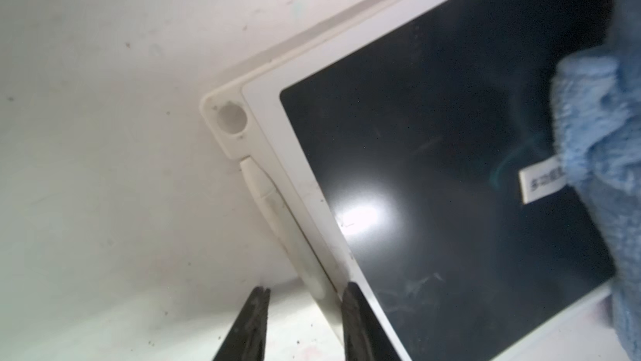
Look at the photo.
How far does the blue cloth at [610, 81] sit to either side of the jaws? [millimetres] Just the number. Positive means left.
-102
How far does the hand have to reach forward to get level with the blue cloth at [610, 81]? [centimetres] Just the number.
2.5
